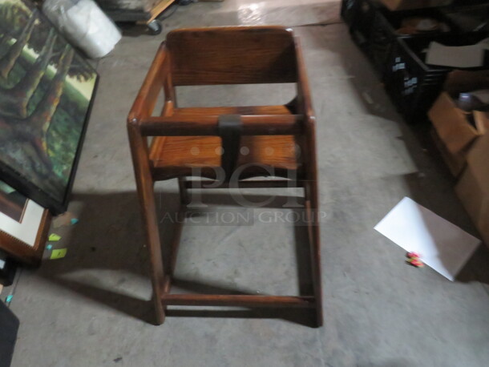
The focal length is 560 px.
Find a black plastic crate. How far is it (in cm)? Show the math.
Location: (391, 34)
Edges: (369, 46), (443, 14)
Size in pixels = √((443 − 369)² + (46 − 14)²) = 81 px
Real size ≈ 35.0 cm
Distance = focal length × real size / size in pixels = 560 × 35.0 / 81 = 242.0 cm
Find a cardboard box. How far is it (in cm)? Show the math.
Location: (455, 131)
Edges: (446, 93), (461, 171)
Size in pixels = √((461 − 446)² + (171 − 93)²) = 79 px
Real size ≈ 26.7 cm
Distance = focal length × real size / size in pixels = 560 × 26.7 / 79 = 189.3 cm
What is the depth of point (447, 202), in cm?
189.0
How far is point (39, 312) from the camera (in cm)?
165.4
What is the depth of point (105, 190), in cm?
201.1
